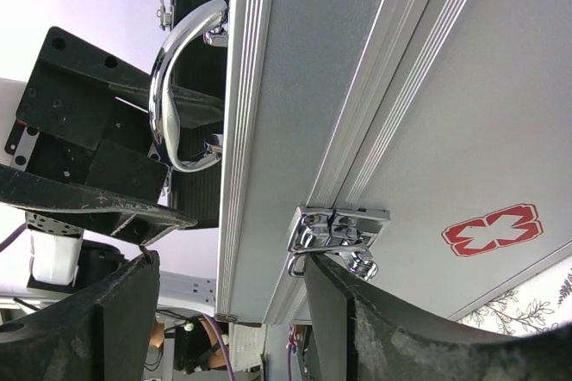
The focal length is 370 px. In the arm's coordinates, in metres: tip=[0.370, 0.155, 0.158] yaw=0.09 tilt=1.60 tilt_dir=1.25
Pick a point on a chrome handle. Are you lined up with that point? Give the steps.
Chrome handle: pixel (206, 17)
Spot straight below the gripper: (363, 264)
Error right in the image ≈ 0.085 m (measured parallel to the ground, though from here the point appears left of the landing spot)
Error up in the image ≈ 0.047 m
Image right, in the arm's axes = (cos(yaw), sin(yaw)) = (cos(0.09), sin(0.09)) = (0.996, 0.090)
Image up, in the arm's axes = (-sin(yaw), cos(yaw)) = (-0.090, 0.996)
Move = error right · image right + error up · image up = 0.085 · (0.996, 0.090) + 0.047 · (-0.090, 0.996) = (0.080, 0.054) m
Target = tip + move = (0.370, 0.155) + (0.080, 0.054) = (0.450, 0.209) m
Length of the move = √(0.080² + 0.054²) = 0.097 m
Lined up (within 0.02 m)? 0.097 ≥ 0.02, so no
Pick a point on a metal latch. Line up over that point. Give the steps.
Metal latch: pixel (338, 232)
Spot straight below the gripper: (363, 264)
Error right in the image ≈ 0.014 m (measured parallel to the ground, though from here the point appears left of the landing spot)
Error up in the image ≈ -0.001 m
Image right, in the arm's axes = (cos(yaw), sin(yaw)) = (cos(0.09), sin(0.09)) = (0.996, 0.090)
Image up, in the arm's axes = (-sin(yaw), cos(yaw)) = (-0.090, 0.996)
Move = error right · image right + error up · image up = 0.014 · (0.996, 0.090) + (-0.001) · (-0.090, 0.996) = (0.014, 0.000) m
Target = tip + move = (0.370, 0.155) + (0.014, 0.000) = (0.384, 0.155) m
Length of the move = √(0.014² + 0.000²) = 0.014 m
Lined up to begin with (within 0.02 m)? 0.014 < 0.02, so yes
